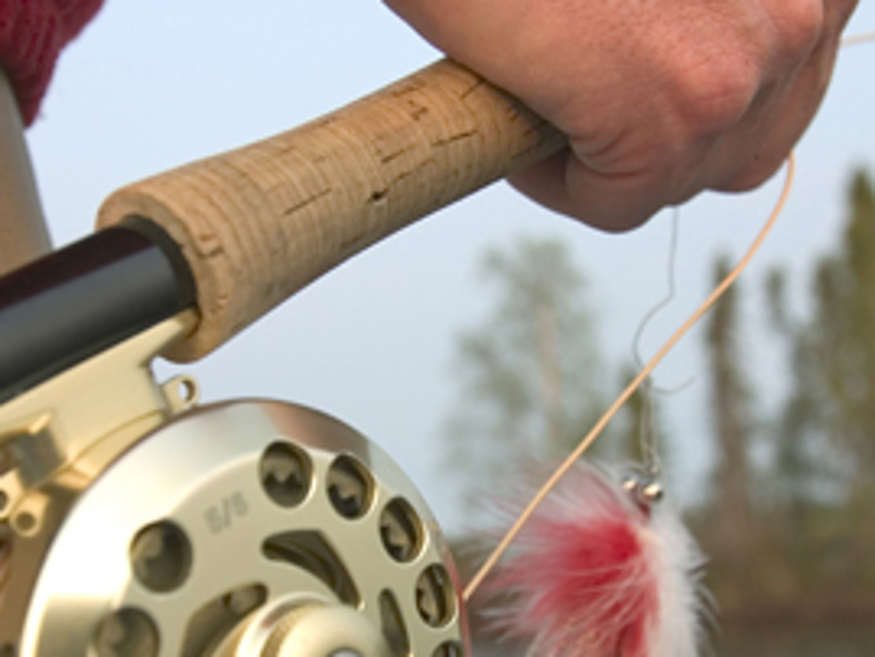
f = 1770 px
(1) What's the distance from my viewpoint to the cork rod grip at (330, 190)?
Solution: Approx. 32.4 centimetres.
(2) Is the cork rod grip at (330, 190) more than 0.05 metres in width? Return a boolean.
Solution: False
